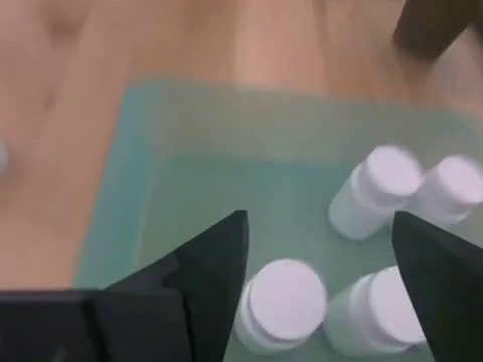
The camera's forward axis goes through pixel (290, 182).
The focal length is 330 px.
What is the 3D position of the bottle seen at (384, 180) relative to the camera, given as x, y, z in millimetres with axes x forward, y right, z up?
Answer:
(195, 57, 1)
